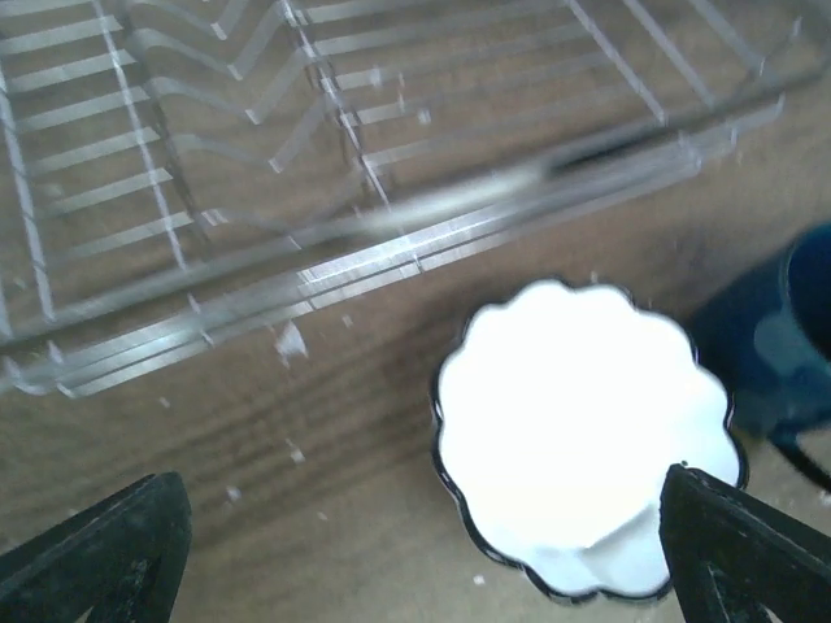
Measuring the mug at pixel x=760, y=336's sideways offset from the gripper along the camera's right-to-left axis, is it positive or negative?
Negative.

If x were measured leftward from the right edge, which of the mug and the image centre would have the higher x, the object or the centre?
The centre.

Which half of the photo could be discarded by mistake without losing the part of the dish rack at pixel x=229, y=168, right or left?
Right.

